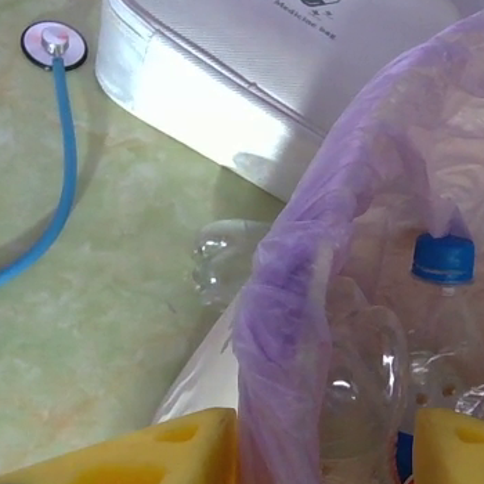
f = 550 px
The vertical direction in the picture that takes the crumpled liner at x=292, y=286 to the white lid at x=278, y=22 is up.
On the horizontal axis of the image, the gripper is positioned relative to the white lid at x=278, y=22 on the right.
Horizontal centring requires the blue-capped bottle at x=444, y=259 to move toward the left.
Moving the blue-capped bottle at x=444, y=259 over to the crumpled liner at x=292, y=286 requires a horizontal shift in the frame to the left.
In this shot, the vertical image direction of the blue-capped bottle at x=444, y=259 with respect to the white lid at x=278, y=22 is down.
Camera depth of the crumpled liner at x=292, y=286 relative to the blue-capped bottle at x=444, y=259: closer.
